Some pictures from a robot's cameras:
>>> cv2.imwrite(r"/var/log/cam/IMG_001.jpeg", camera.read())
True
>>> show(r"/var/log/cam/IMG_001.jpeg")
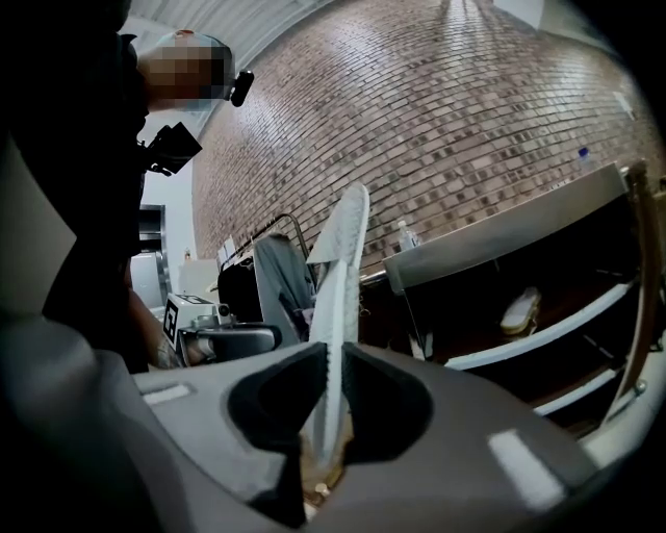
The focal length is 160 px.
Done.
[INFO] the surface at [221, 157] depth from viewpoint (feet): 5
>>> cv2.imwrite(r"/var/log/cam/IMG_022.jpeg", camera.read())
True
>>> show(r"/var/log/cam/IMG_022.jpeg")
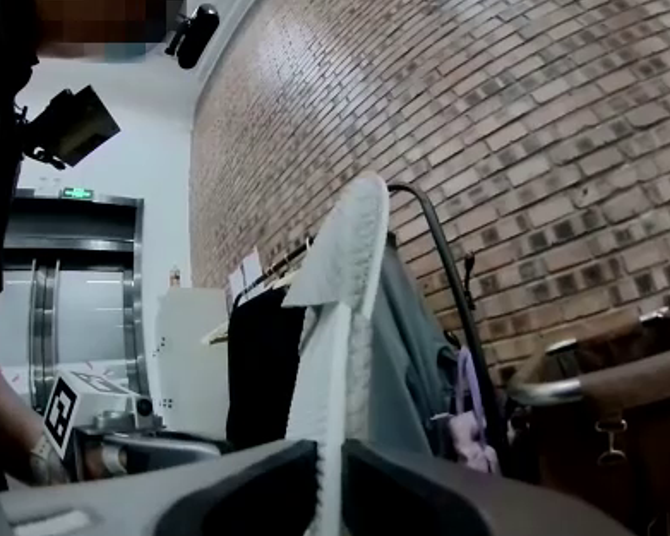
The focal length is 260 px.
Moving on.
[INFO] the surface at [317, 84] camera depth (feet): 4
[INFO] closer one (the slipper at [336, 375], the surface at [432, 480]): surface at [432, 480]
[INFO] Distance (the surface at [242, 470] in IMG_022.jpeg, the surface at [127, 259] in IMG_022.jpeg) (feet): 10
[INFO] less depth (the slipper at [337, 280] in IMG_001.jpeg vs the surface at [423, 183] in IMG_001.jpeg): slipper at [337, 280] in IMG_001.jpeg
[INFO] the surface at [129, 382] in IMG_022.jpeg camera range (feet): 6
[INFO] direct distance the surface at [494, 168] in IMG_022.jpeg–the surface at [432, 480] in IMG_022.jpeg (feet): 3
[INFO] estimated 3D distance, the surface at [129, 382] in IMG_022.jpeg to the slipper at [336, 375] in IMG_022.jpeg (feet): 9
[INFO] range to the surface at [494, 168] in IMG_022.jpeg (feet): 2
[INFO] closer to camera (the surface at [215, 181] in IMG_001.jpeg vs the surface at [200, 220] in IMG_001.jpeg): surface at [215, 181] in IMG_001.jpeg
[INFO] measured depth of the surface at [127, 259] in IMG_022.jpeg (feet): 8
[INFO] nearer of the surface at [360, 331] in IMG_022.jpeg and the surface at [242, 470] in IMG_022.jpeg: surface at [242, 470] in IMG_022.jpeg
